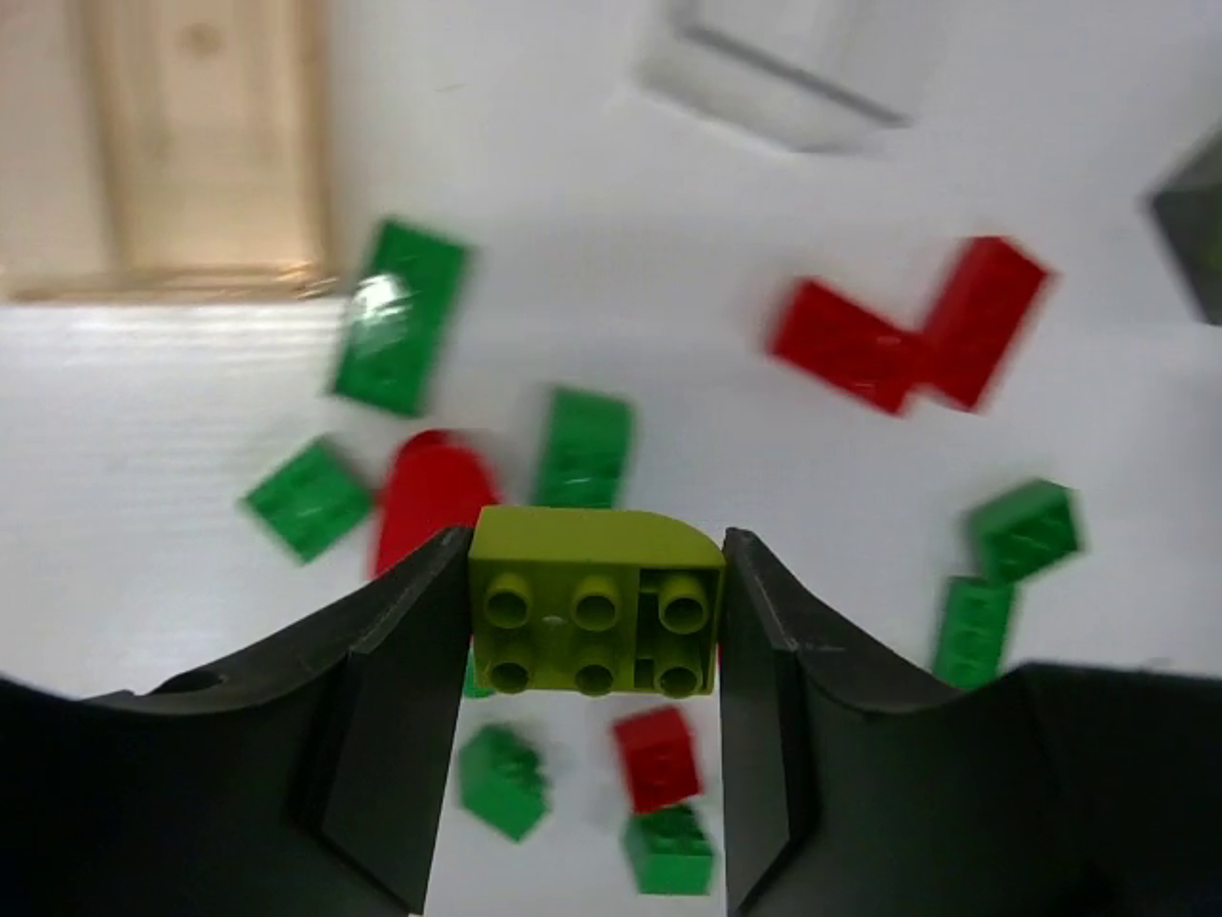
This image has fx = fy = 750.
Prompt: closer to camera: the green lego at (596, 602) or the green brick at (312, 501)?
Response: The green lego.

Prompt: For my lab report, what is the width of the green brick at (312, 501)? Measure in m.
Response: 0.032 m.

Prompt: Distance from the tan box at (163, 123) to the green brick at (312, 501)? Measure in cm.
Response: 12.8 cm.

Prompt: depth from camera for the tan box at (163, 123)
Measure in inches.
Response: 9.2 in.

